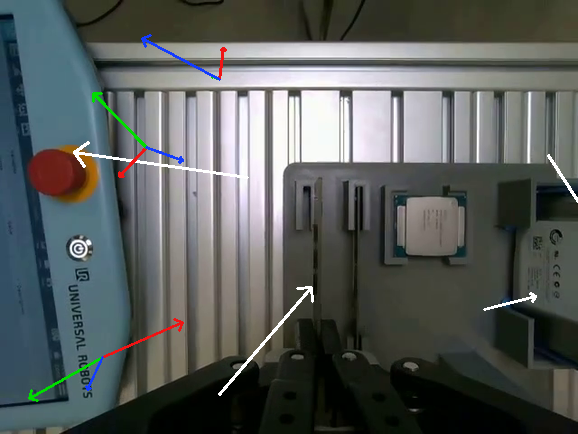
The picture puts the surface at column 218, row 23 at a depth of 45.3 inches.
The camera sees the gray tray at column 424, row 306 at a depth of 10.5 inches.
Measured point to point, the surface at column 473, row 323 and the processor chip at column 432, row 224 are 3.3 inches apart.
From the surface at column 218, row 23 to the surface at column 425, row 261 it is 45.7 inches.
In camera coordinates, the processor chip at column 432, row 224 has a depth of 9.9 inches.
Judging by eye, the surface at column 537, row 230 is 9.3 inches from the camera.
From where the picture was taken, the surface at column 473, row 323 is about 10.5 inches away.
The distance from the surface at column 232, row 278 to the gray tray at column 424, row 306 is 5.8 inches.
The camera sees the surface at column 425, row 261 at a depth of 10.5 inches.
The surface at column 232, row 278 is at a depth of 10.8 inches.
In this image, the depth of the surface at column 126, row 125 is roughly 10.8 inches.
